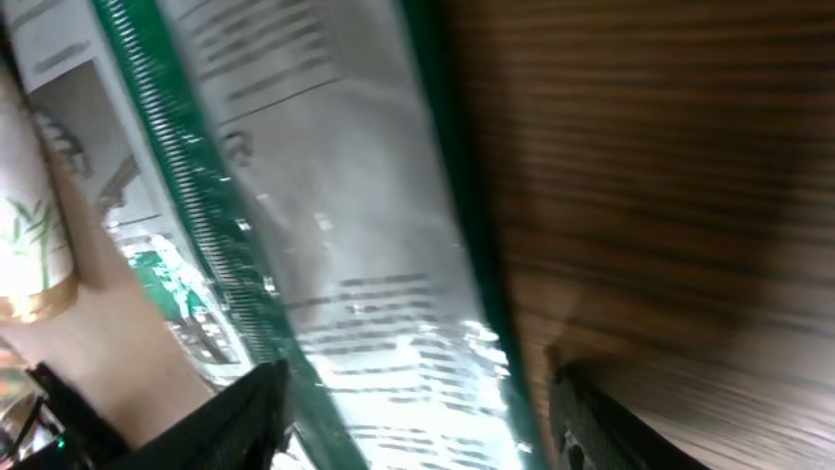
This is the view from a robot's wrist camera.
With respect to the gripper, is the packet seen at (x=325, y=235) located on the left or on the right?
Left.
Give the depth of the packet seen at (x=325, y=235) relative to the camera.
106 millimetres.
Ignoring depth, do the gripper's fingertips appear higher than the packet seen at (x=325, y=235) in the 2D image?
No.
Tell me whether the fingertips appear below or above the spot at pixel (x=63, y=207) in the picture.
Below.
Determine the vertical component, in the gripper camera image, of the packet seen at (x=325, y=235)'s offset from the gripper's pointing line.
Up by 26 millimetres.
